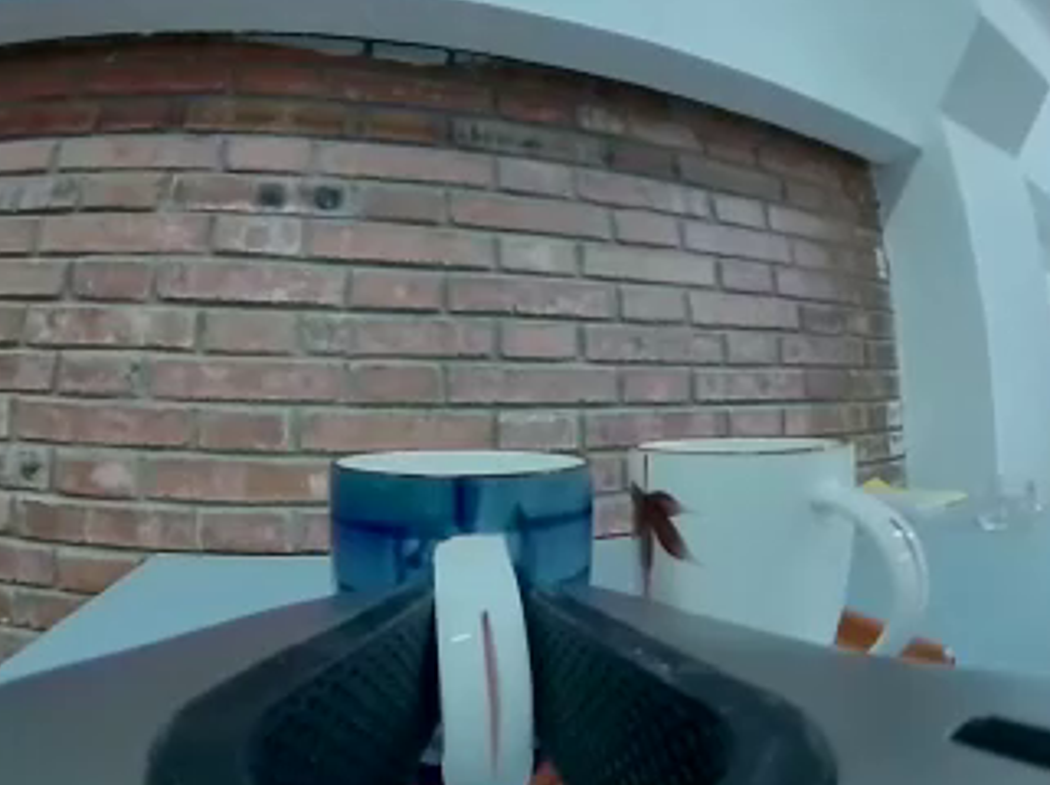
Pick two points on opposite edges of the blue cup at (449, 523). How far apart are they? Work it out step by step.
Physical span ≈ 6.5 cm
Endpoints: (332, 523), (593, 523)
Span in the image = 593 − 332 = 261 px
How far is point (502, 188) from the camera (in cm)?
63.8
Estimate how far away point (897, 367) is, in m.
0.80
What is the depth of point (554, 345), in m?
0.63
